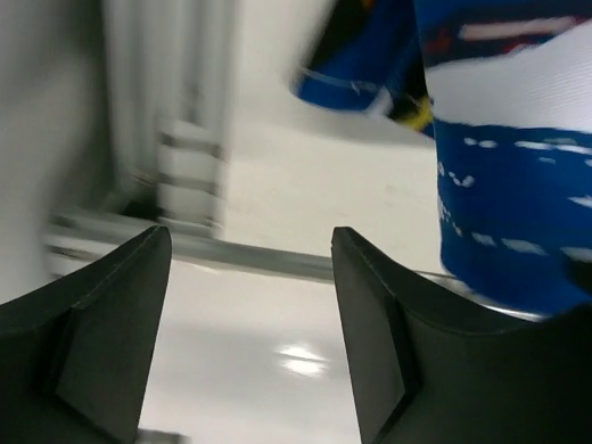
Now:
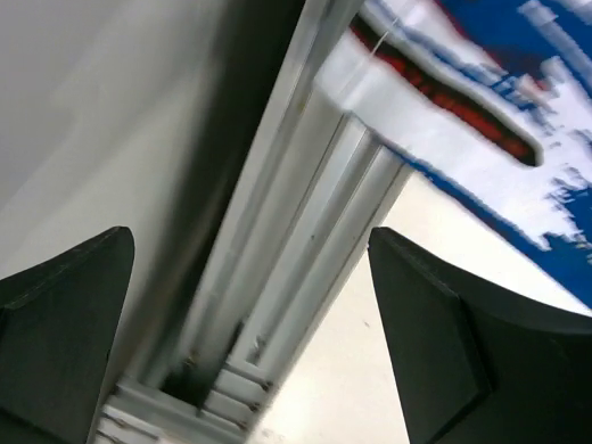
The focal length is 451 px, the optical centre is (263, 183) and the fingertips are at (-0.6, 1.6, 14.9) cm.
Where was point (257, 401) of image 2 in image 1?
[213, 180]
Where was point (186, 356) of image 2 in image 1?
[136, 175]
